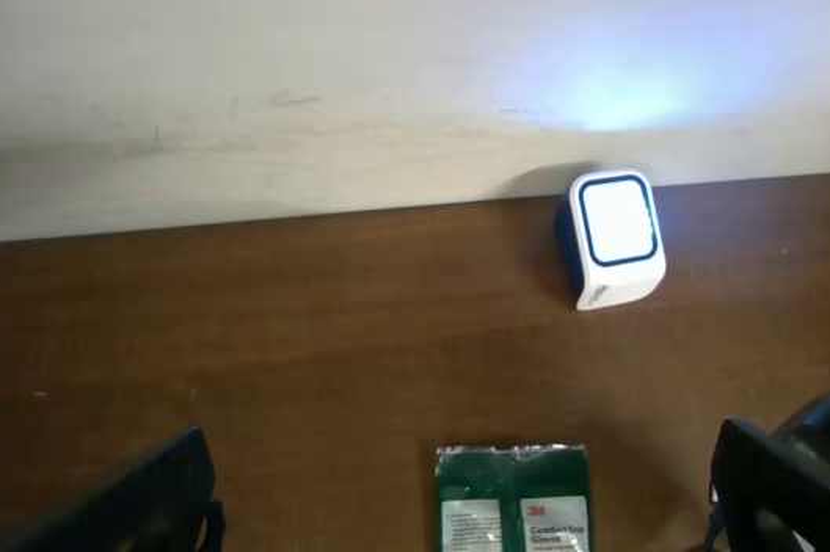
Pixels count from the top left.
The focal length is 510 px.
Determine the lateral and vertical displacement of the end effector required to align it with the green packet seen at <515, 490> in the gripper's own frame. 1.7 in right, 12.0 in down
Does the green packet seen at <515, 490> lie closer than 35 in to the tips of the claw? Yes
